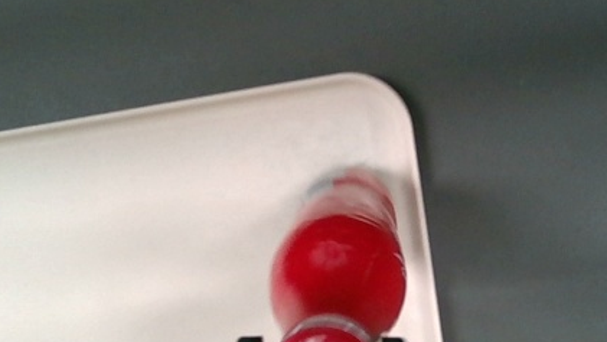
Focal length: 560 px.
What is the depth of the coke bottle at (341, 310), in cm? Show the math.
Actual size ≈ 4.4 cm
Opposite edges: (273, 310), (400, 310)
Size in pixels = 400 - 273 = 127 px
Depth = focal length · actual size / size in pixels = 560 · 4.4 / 127 = 19.4 cm
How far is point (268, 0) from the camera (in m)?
0.31
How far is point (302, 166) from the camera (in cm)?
32.0
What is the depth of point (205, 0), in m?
0.32
